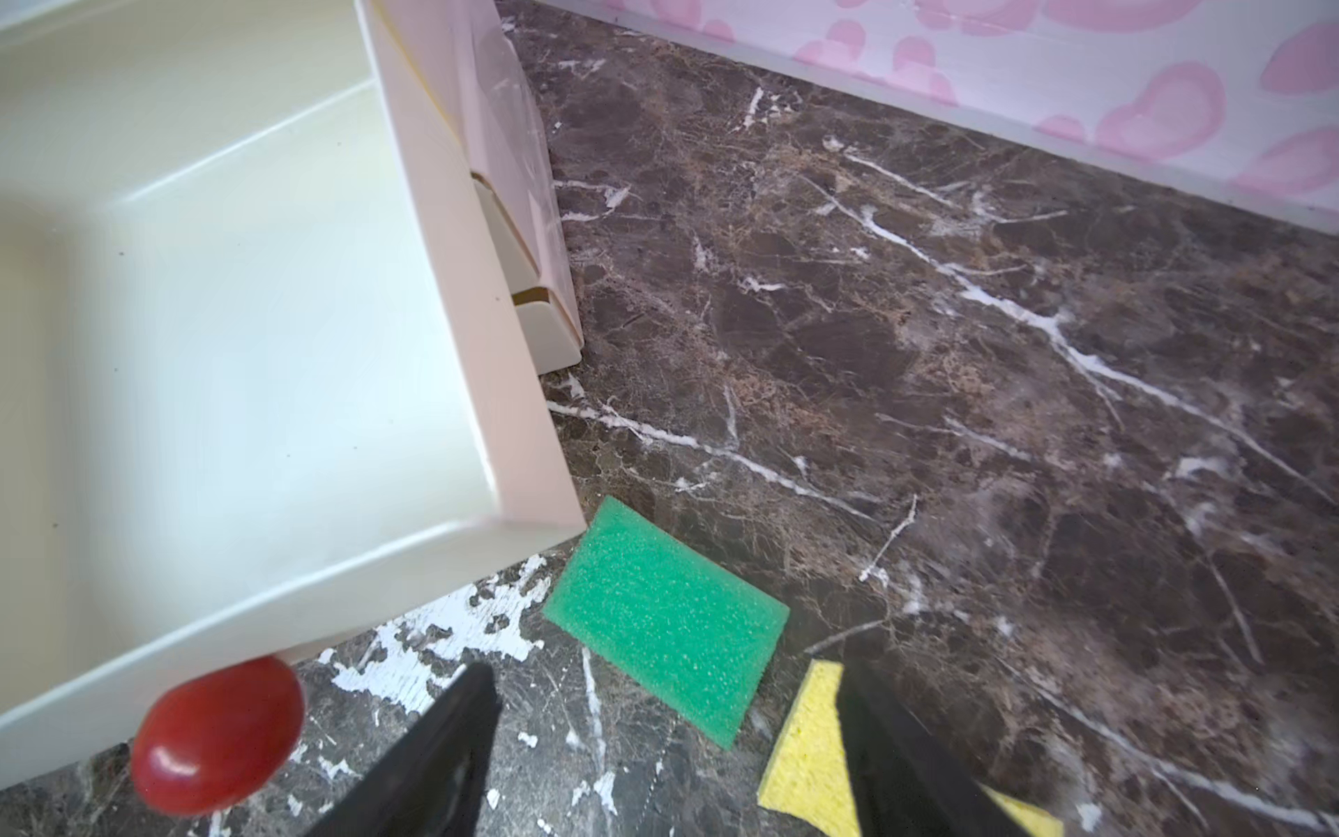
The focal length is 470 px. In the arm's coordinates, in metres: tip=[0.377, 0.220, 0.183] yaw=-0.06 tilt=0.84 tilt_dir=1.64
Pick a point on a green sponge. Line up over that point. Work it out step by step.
Green sponge: pixel (676, 620)
Where the gripper would land: (708, 643)
Error right in the picture ≈ -0.017 m
Error up in the picture ≈ 0.010 m
Picture right, in the arm's axes = (cos(yaw), sin(yaw)) = (cos(-0.06), sin(-0.06)) = (0.998, -0.060)
Picture up, in the arm's axes = (-sin(yaw), cos(yaw)) = (0.060, 0.998)
Move = error right × picture right + error up × picture up = -0.017 × (0.998, -0.060) + 0.010 × (0.060, 0.998) = (-0.016, 0.011) m
New position = tip + move = (0.377, 0.220) + (-0.016, 0.011) = (0.361, 0.231) m
Length of the move = √((-0.016)² + 0.011²) = 0.019 m
Lined up before the move (within 0.02 m)? 0.019 < 0.02, so yes
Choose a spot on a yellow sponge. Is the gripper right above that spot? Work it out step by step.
Yellow sponge: pixel (806, 780)
Where the gripper would land: (708, 643)
Error right in the picture ≈ 0.043 m
Error up in the picture ≈ -0.052 m
Picture right, in the arm's axes = (cos(yaw), sin(yaw)) = (cos(-0.06), sin(-0.06)) = (0.998, -0.060)
Picture up, in the arm's axes = (-sin(yaw), cos(yaw)) = (0.060, 0.998)
Move = error right × picture right + error up × picture up = 0.043 × (0.998, -0.060) + (-0.052) × (0.060, 0.998) = (0.040, -0.054) m
New position = tip + move = (0.377, 0.220) + (0.040, -0.054) = (0.417, 0.166) m
Length of the move = √(0.040² + (-0.054)²) = 0.067 m
Lined up (within 0.02 m)? 0.067 ≥ 0.02, so no
